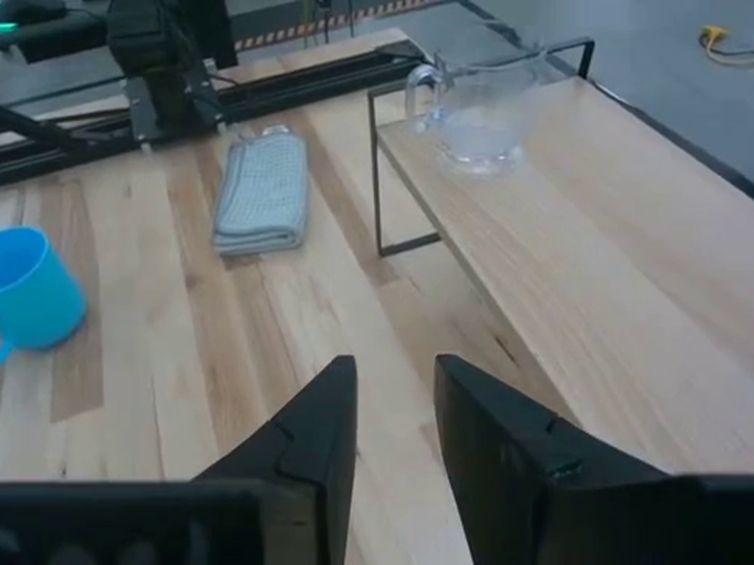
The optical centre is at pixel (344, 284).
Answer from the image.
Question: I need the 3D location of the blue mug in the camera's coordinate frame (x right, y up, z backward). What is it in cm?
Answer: (-27.5, -0.3, -42.6)

